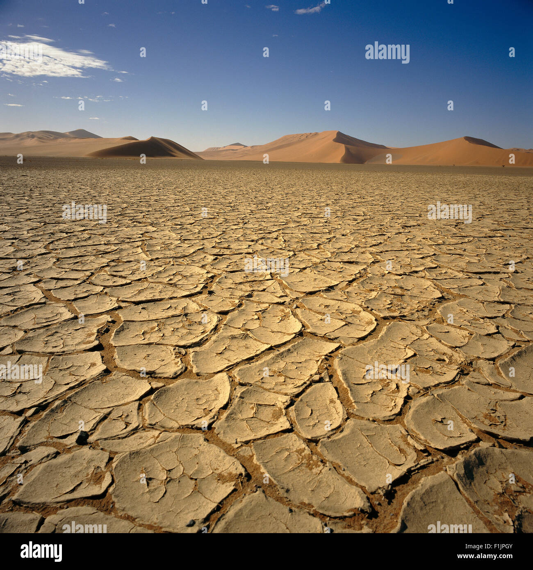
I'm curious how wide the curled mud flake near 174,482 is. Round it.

28 cm

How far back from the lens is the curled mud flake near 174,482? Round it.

82 cm

